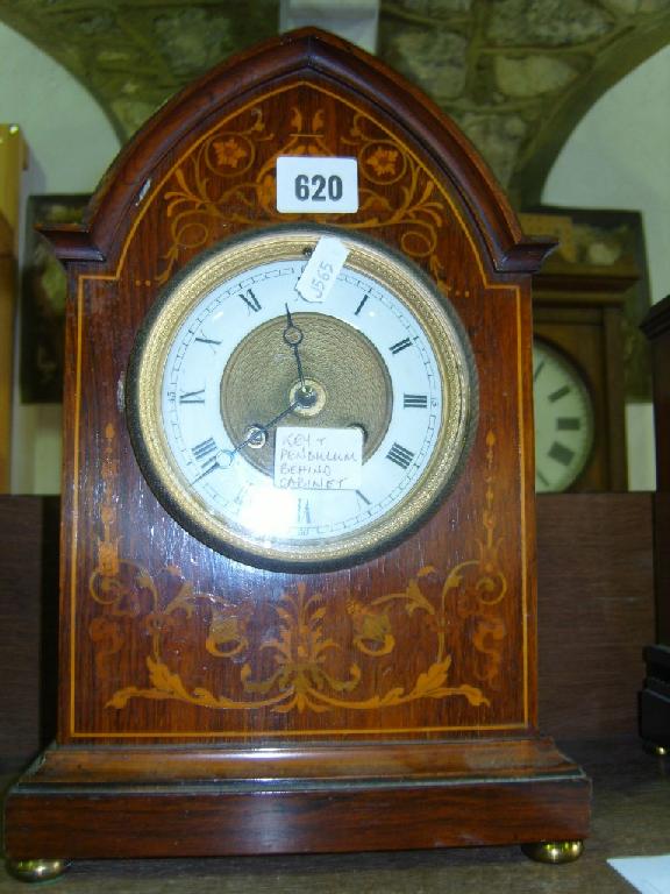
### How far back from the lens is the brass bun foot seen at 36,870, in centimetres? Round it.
50 cm

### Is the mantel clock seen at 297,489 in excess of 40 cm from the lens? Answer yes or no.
yes

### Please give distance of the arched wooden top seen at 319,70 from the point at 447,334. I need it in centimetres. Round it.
13 cm

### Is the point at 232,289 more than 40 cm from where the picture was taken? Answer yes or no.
yes

